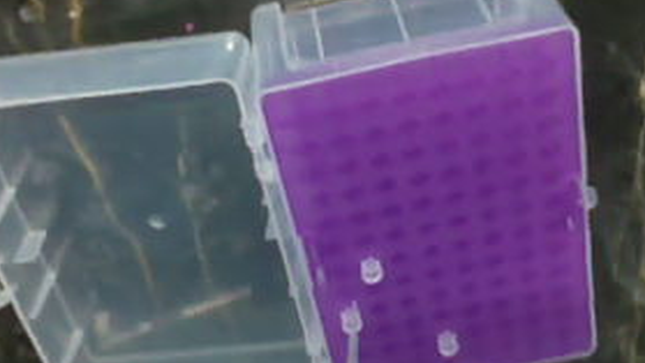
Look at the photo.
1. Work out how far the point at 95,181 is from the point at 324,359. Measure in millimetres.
around 88 mm
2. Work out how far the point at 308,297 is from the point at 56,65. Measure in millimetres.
around 95 mm
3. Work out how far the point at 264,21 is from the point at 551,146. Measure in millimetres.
around 85 mm
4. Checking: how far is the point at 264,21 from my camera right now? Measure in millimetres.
around 287 mm
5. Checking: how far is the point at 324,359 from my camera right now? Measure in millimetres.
around 322 mm
